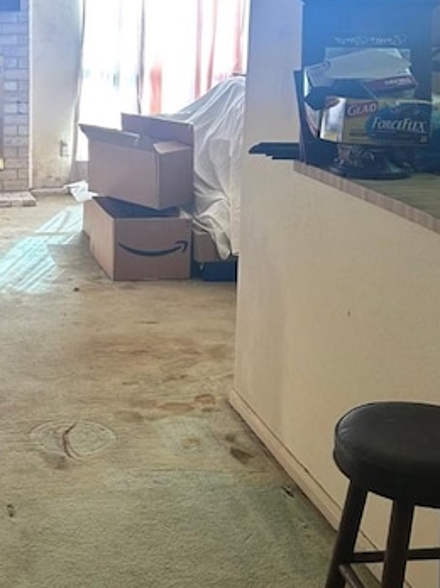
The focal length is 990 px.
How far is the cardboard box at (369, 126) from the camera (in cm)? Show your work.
Edge pixels: (320, 123), (430, 123)
True span ≈ 25.0 cm
Span in pixels = 430 - 320 = 110 px
Depth = focal length * true span / span in pixels = 990 * 25.0 / 110 = 225.0 cm
